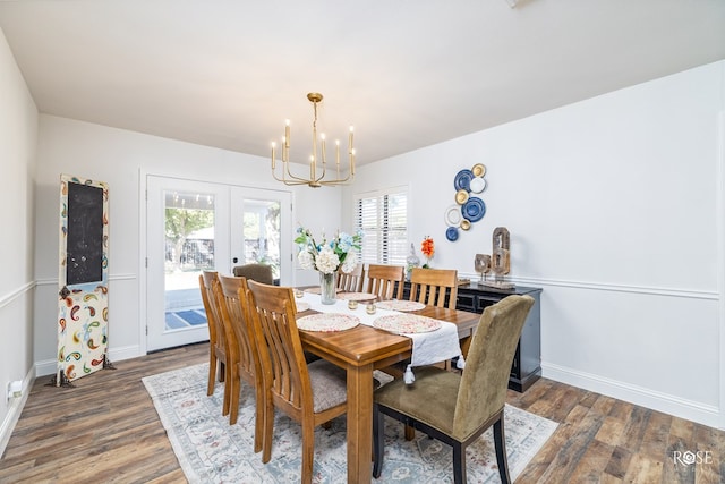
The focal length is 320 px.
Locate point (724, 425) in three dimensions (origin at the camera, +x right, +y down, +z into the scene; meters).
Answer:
(2.41, 1.22, 2.12)

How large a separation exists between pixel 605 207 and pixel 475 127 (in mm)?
1422

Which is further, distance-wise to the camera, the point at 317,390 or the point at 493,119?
the point at 493,119

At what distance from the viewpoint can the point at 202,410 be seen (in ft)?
7.68

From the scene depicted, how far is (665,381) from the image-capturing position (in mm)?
2375

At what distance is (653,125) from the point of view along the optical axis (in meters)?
2.44

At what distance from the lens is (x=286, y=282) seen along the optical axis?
4.68 metres

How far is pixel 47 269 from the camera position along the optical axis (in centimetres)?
304

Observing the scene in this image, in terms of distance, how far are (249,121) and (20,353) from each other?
2665 millimetres

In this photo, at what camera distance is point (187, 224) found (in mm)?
3830

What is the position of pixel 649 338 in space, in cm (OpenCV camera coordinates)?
(221, 74, 246)

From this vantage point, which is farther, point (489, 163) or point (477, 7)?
point (489, 163)

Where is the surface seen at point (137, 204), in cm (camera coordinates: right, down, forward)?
(-247, -41, 350)

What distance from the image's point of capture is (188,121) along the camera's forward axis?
319 centimetres

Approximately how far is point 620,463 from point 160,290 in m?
4.28

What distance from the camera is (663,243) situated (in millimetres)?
2393

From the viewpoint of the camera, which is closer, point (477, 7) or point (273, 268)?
point (477, 7)

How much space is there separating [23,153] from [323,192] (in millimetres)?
3319

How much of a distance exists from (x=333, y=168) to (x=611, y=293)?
3.91 metres

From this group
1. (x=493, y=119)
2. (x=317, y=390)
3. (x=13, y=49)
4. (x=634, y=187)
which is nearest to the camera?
(x=317, y=390)

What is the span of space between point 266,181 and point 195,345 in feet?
7.50

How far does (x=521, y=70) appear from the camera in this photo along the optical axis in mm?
2266

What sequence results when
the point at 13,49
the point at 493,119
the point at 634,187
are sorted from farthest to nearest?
the point at 493,119 → the point at 634,187 → the point at 13,49
